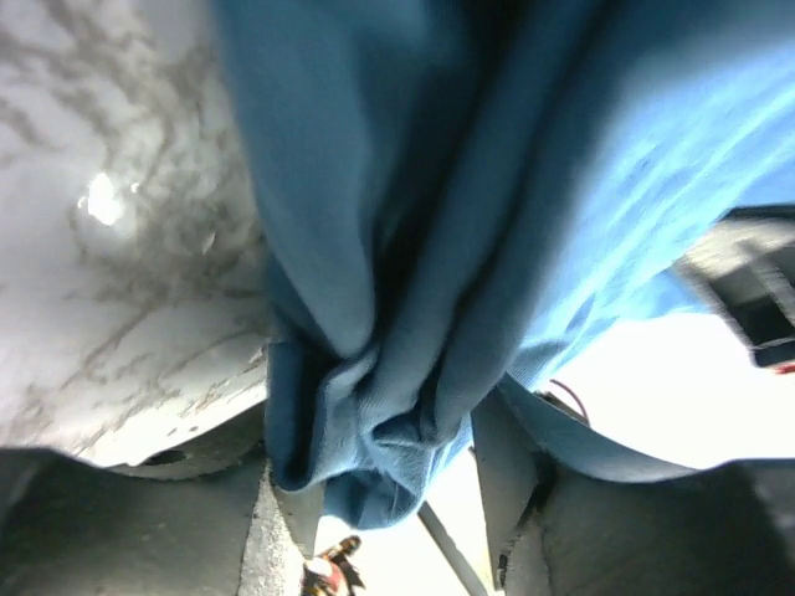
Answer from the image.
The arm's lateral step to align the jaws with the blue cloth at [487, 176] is 13 mm to the right.
